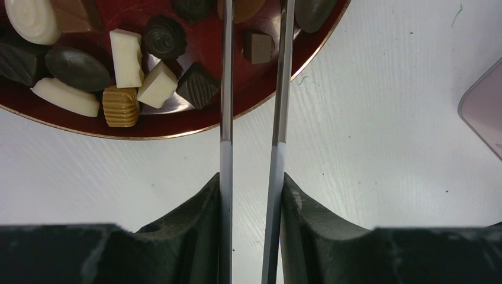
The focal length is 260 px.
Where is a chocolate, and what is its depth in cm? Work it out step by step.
Pixel: (74, 66)
Opposite edges: (70, 86), (86, 53)
Apparent span = √((86 − 70)² + (86 − 53)²) = 37 px
Physical span ≈ 2.4 cm
Distance from the camera = focal length × physical span / apparent span = 260 × 2.4 / 37 = 16.9 cm
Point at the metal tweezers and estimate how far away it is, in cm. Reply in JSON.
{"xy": [272, 227], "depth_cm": 11.3}
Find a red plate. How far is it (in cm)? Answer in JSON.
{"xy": [126, 14], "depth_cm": 17.0}
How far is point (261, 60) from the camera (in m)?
0.18
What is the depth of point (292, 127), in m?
0.23
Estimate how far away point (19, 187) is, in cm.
22.2
